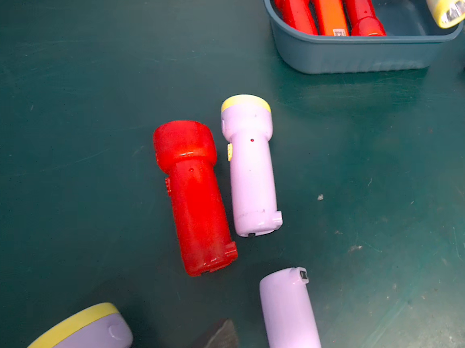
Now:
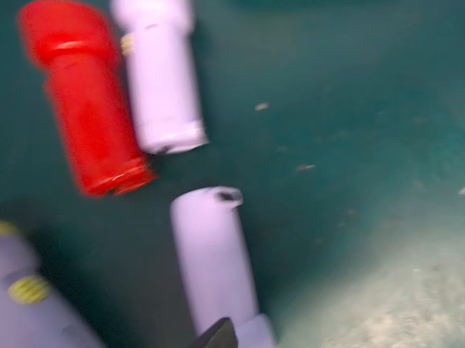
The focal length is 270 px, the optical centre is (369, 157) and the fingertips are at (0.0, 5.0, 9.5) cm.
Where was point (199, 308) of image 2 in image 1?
out of view
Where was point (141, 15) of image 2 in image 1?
[244, 132]
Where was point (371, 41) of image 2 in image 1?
[400, 147]
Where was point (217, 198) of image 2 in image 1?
[297, 278]
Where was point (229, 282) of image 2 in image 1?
out of view
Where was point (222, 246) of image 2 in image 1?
[301, 321]
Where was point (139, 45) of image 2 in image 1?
[241, 154]
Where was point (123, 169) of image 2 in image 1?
[220, 253]
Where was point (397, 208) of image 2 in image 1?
[430, 281]
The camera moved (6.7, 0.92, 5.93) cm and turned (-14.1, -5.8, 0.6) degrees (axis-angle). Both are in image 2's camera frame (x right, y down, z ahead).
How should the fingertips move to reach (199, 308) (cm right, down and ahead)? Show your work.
Same point in image 1: out of view, so can't triangulate
Depth by eye ≈ 16.4 cm
Right of the camera ≈ -10.4 cm
Down from the camera ≈ 8.6 cm
Offset = (right, down, depth) − fingertips = (-10.4, 8.6, 16.4) − (0.0, 5.0, 9.5) = (-10.4, 3.6, 6.9) cm
Between the fingers? no
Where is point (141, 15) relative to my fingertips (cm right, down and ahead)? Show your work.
Same point in image 1: (244, 132)
Lens distortion: small
Without the rotation = (244, 132) rotated by (14.1, 5.8, -0.6) degrees = (270, 66)
Disparity in x = 270 − 141 = 129 px
Pixels from centre = 270 − 369 = -99 px
Depth = (focal length × move right − pixels from centre × move ahead) / disparity = (270 × 6.7 − (-99) × 5.93) / 129 = (1809 − (-587.07)) / 129 = 2396.07 / 129 = 18.6 cm
Right of the camera ≈ -15.7 cm
Down from the camera ≈ -9.3 cm
Offset = (right, down, depth) − fingertips = (-15.7, -9.3, 18.6) − (0.0, 5.0, 9.5) = (-15.7, -14.3, 9.1) cm
Between the fingers? no
